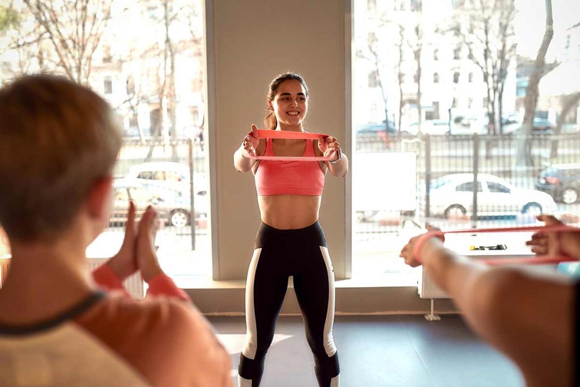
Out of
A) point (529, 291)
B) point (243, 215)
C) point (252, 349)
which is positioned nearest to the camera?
point (529, 291)

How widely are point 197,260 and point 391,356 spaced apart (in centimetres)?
192

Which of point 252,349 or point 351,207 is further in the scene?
point 351,207

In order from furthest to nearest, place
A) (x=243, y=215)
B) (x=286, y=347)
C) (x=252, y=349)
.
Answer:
1. (x=243, y=215)
2. (x=286, y=347)
3. (x=252, y=349)

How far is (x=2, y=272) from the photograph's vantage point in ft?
12.8

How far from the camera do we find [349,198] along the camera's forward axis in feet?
14.1

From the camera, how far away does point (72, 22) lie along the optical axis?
4.25 meters

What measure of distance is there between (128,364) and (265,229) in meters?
1.99

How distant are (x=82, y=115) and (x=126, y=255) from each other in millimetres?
429

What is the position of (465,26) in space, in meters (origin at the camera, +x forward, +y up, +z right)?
(4.25, 1.38, 1.45)

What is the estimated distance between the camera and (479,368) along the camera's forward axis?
3.26 m

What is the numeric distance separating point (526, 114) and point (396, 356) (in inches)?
93.4

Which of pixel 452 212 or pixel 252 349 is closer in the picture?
pixel 252 349

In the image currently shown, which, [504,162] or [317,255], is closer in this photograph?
[317,255]

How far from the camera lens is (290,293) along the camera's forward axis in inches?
168

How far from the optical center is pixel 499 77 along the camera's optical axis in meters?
4.33

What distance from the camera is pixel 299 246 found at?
2668 mm

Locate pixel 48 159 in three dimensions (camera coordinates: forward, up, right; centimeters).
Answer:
(71, 5, -34)

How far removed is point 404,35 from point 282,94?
1891 millimetres

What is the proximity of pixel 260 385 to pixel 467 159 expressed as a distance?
2.59 metres

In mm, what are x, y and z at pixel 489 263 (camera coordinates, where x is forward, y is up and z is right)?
(974, -133, 377)

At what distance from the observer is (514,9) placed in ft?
13.8

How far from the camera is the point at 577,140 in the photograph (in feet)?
14.4
